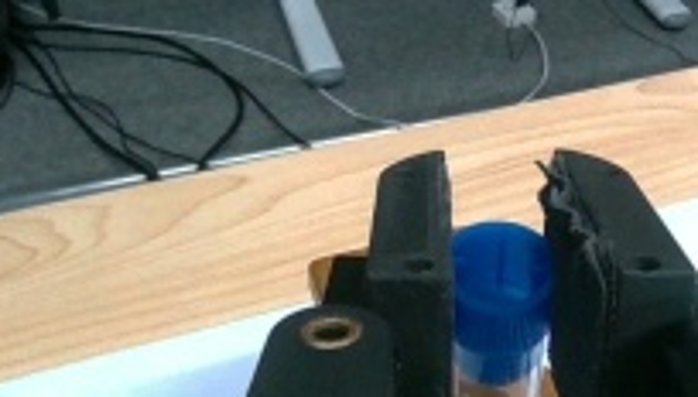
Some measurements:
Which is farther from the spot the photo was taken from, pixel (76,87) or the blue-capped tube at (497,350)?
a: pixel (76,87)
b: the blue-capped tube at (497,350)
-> a
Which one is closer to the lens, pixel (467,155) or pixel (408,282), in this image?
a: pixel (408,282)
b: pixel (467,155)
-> a
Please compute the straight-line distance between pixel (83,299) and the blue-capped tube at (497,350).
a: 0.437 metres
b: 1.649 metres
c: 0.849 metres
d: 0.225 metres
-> d
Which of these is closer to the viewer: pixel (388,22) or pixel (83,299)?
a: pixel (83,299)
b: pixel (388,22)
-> a
